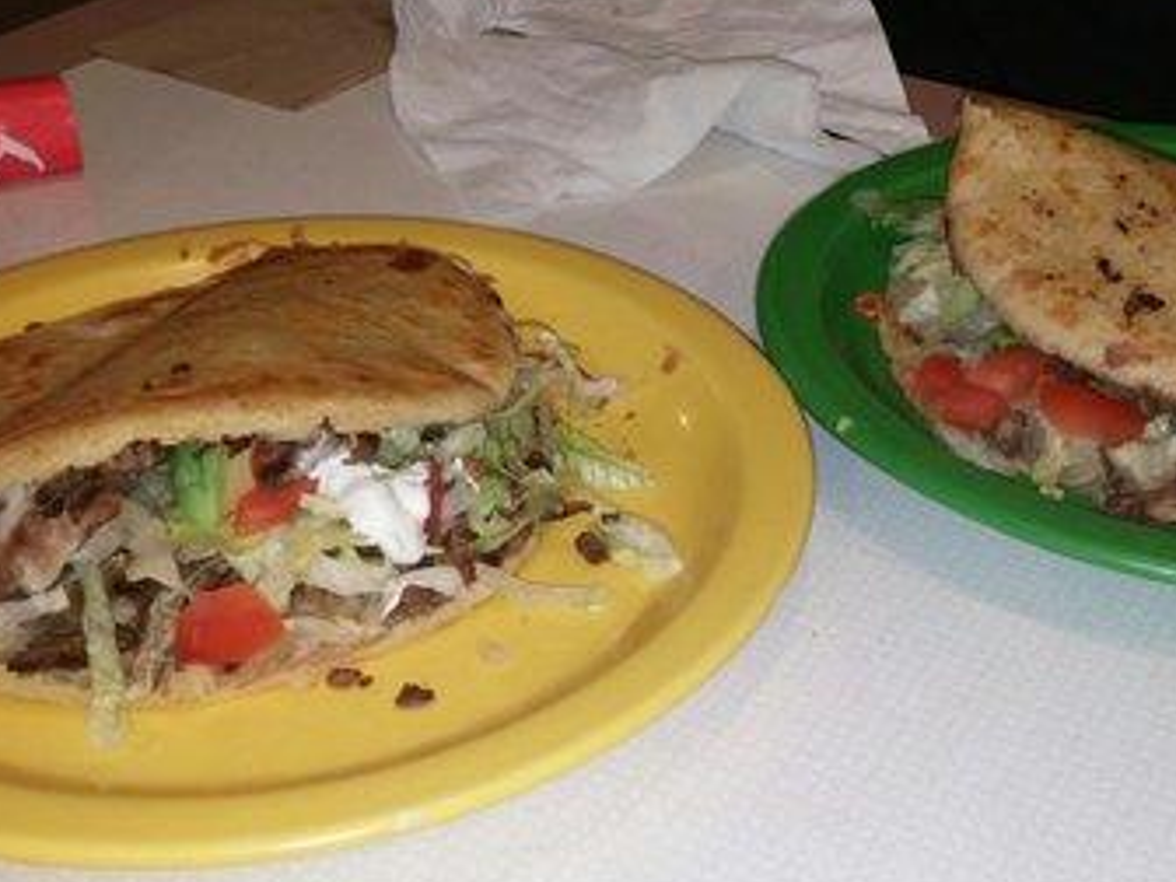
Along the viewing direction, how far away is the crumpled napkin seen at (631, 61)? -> 724 mm.
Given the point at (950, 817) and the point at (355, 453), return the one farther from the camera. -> The point at (355, 453).
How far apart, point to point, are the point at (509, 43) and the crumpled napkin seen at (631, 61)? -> 41 mm.
